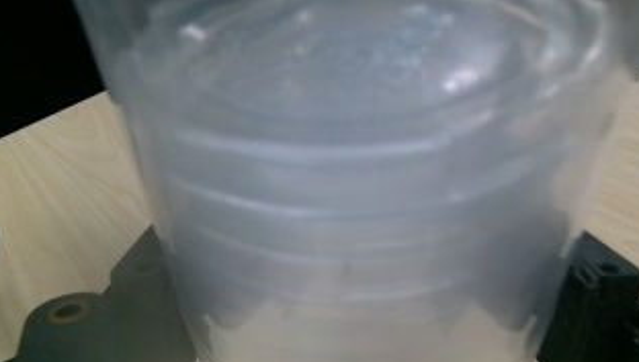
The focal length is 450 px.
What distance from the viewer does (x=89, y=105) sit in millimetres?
418

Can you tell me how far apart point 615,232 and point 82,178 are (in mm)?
356

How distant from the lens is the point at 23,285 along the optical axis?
0.26 metres

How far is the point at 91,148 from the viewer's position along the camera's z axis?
1.193 ft

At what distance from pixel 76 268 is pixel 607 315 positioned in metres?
0.28

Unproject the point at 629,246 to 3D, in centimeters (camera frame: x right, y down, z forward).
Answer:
(16.7, 3.5, 23.8)

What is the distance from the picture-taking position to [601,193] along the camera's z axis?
0.882 feet

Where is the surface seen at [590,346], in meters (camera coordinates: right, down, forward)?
(0.045, 0.027, 0.073)

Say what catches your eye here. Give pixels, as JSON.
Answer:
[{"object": "cups", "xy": [363, 154]}]

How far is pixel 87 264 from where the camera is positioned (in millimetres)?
270

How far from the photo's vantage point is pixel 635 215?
253 mm

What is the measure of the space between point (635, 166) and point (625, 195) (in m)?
0.03

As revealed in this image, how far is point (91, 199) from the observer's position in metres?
0.32

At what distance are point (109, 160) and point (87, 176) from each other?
21 mm

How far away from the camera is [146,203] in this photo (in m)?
0.30
